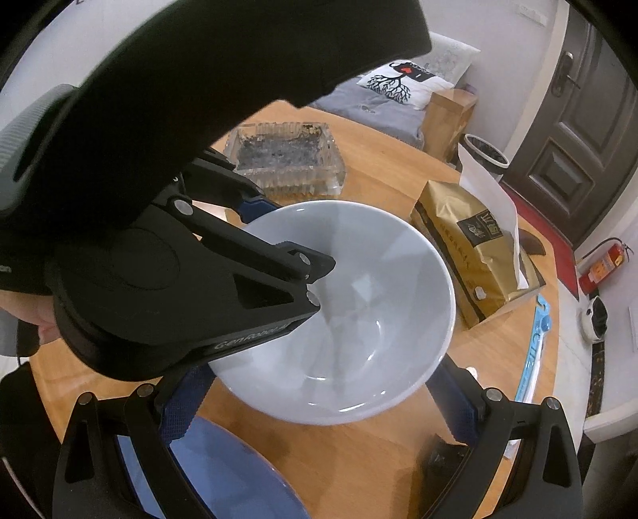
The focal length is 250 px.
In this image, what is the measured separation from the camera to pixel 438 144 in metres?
0.732

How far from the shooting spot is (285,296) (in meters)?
0.083

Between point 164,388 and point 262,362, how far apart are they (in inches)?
2.12

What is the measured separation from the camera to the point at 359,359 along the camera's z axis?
129 millimetres

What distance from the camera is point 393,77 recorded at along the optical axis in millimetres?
907

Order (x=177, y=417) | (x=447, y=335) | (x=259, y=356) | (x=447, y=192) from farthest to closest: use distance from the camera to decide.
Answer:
(x=447, y=192)
(x=259, y=356)
(x=447, y=335)
(x=177, y=417)

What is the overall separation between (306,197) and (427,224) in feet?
0.483

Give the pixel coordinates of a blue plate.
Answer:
(223, 475)

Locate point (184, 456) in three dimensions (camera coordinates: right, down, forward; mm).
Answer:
(-100, 137, 122)

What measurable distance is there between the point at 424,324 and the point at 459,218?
159mm

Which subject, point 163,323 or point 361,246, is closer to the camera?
point 163,323

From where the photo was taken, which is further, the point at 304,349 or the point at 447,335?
the point at 304,349

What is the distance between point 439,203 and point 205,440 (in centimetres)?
29.4

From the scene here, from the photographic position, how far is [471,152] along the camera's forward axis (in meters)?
0.912

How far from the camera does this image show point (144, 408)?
54 mm

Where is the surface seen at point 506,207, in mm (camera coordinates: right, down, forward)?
(166, -57, 165)

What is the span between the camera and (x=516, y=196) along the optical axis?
1281 mm

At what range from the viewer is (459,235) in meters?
0.208
